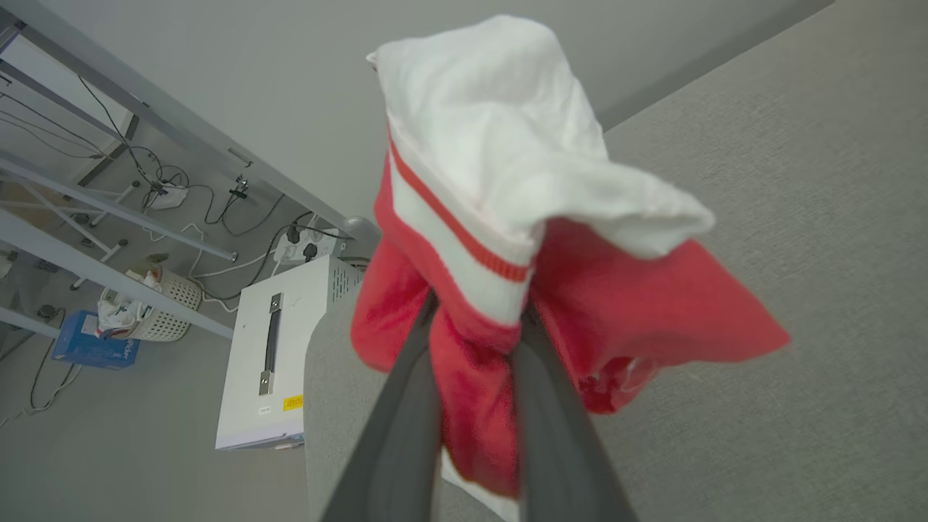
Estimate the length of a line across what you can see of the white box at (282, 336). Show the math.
Actual size ≈ 36.0 cm
Edges: (242, 448), (310, 262)
Size in the image = √((310 − 242)² + (448 − 262)²) = 198 px
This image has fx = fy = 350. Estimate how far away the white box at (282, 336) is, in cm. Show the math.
Distance from the camera = focal length × actual size ÷ size in the image = 350 × 36.0 ÷ 198 = 63.6 cm
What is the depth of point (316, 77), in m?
0.403
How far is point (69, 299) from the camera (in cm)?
158.8
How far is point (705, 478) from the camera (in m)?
0.202
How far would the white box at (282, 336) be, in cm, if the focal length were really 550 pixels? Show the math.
Distance from the camera = focal length × actual size ÷ size in the image = 550 × 36.0 ÷ 198 = 100.0 cm
